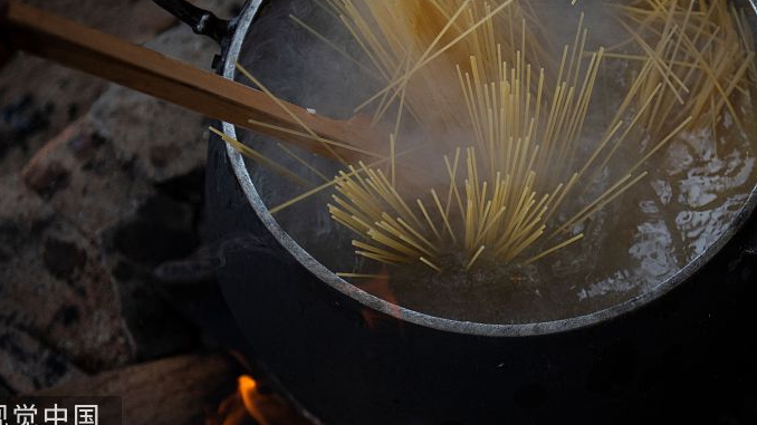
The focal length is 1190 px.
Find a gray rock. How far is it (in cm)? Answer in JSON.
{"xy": [28, 363], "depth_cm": 101.8}
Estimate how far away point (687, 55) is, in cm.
86.4
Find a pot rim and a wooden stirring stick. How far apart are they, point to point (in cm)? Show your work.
Pot rim: at (519, 327), depth ≈ 68.5 cm
Wooden stirring stick: at (181, 83), depth ≈ 68.4 cm
Gap across the image ≈ 24.0 cm
Depth gap = 68.5 - 68.4 = 0.1 cm
Distance = √(gap across the image² + depth gap²) = √(24.0² + 0.1²) = 24.0 cm
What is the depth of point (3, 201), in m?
1.092
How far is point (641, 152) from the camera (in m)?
0.862
